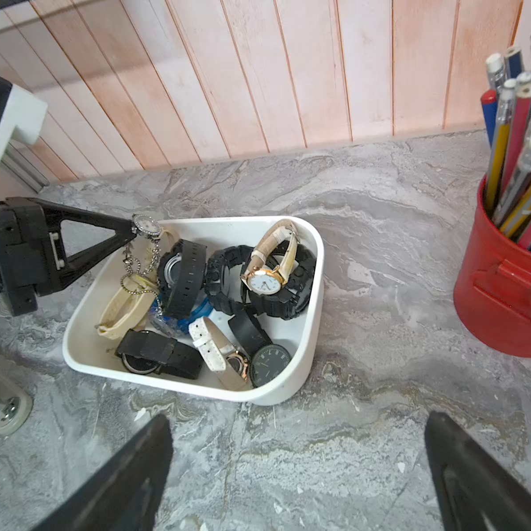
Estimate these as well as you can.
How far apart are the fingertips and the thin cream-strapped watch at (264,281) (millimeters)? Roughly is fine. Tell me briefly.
Around 175 mm, I'd say.
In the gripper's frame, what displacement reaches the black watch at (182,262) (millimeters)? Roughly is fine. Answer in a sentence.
Move 114 mm to the left, 36 mm down and 184 mm forward.
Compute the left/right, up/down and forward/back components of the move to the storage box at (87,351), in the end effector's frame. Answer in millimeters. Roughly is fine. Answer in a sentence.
Using the gripper's own axes, the move from the fingertips to the storage box at (87,351) is 212 mm to the left, 115 mm down and 160 mm forward.
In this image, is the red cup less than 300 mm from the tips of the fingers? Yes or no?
Yes.
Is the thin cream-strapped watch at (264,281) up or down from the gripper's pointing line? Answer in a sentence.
The gripper should go down.
